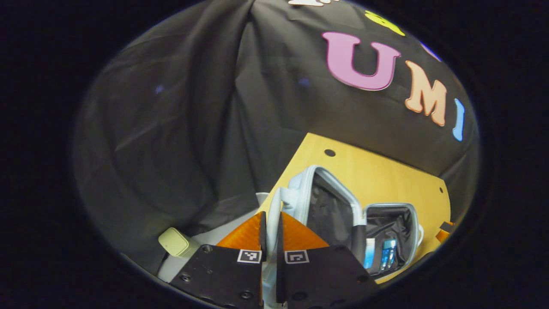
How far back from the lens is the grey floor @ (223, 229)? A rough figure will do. about 77 cm
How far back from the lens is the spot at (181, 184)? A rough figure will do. about 50 cm
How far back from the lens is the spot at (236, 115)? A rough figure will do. about 64 cm
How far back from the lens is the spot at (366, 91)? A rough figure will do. about 41 cm
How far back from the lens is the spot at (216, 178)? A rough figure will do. about 70 cm
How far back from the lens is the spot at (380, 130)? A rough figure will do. about 49 cm
